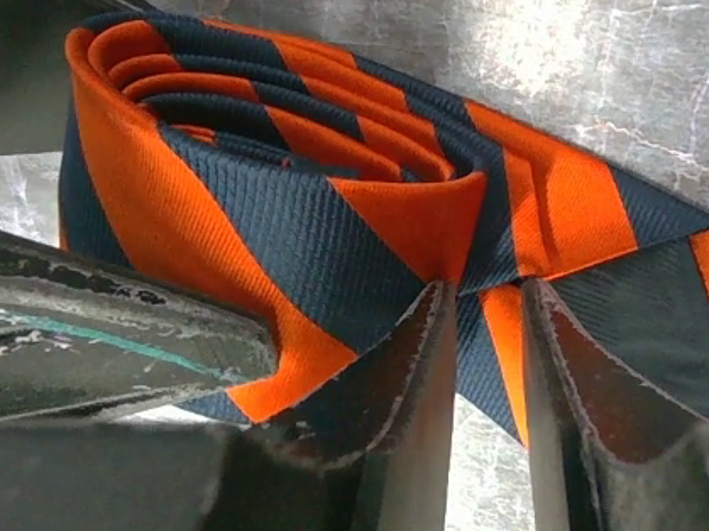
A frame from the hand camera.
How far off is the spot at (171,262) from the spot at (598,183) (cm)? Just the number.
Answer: 8.1
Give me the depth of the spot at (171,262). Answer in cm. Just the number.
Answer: 13.2
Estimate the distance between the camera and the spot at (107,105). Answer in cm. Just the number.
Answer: 13.0
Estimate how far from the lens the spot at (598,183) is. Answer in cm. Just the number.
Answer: 14.2
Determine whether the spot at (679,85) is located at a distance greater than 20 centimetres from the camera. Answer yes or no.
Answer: no
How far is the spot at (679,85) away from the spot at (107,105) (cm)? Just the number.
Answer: 10.4
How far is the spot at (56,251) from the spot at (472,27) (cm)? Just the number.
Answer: 9.1
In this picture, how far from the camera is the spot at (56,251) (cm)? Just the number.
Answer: 11.7
